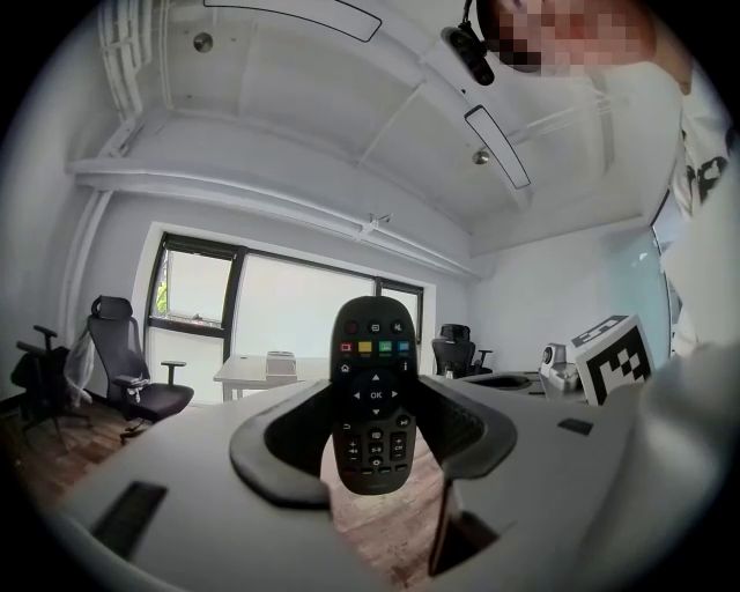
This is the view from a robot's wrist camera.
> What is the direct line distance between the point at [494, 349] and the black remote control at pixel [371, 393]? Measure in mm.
It comes to 3376mm.
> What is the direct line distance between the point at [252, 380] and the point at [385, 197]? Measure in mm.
It comes to 2349mm.
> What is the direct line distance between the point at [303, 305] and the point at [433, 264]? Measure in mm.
It comes to 1833mm.
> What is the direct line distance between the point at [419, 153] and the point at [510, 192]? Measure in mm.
It comes to 1623mm.
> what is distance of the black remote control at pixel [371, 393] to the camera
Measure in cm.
8.4cm, roughly.
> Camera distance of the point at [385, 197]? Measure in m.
Around 2.100m.
